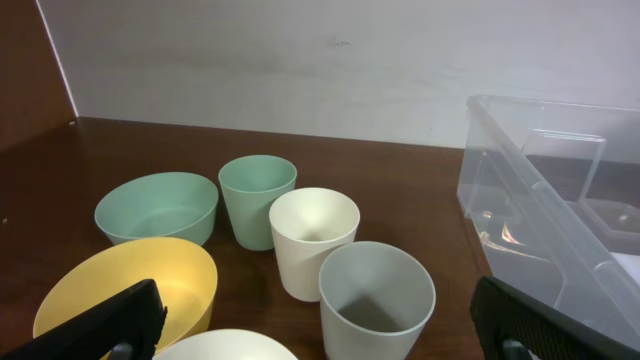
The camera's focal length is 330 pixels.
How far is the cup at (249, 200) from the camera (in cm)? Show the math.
Actual size ≈ 9.6 cm
Edges: (236, 238), (265, 155)
Size in pixels = √((265 - 236)² + (238 - 155)²) = 88 px
Depth = focal length × actual size / size in pixels = 330 × 9.6 / 88 = 36.0 cm
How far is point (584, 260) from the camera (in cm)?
16.2
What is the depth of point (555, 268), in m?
0.207
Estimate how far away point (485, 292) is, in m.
0.089
